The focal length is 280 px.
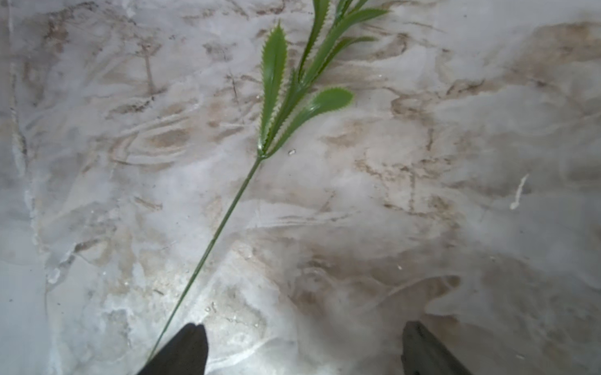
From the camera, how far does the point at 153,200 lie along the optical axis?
0.517ft

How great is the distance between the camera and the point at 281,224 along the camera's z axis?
0.472 ft

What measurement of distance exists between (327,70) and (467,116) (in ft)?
0.245

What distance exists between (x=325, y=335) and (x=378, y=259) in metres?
0.043

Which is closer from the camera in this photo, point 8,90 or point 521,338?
point 521,338

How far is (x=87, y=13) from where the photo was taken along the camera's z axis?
0.182 m

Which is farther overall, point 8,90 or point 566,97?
point 8,90

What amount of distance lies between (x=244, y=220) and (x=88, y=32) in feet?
0.522

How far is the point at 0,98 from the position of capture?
0.608 ft

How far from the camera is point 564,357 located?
0.117 m

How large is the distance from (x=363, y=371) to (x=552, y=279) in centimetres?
9.2

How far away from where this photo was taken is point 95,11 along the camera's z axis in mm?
182

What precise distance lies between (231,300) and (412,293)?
0.089m

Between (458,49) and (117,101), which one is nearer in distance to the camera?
(458,49)

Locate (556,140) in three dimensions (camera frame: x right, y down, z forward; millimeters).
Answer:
(120, -21, 127)

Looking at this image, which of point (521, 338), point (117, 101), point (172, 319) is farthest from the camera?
point (117, 101)

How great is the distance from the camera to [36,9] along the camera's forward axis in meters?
0.190

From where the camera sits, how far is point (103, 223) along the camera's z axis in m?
0.161

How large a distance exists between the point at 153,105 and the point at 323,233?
12.3cm

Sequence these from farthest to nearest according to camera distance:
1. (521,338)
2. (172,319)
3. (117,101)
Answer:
(117,101) → (172,319) → (521,338)

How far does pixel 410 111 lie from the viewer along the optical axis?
14.0 centimetres

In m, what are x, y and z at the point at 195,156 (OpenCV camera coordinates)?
(-0.059, -0.017, 0.157)

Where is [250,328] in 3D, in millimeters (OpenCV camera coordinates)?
(-25, 66, 140)
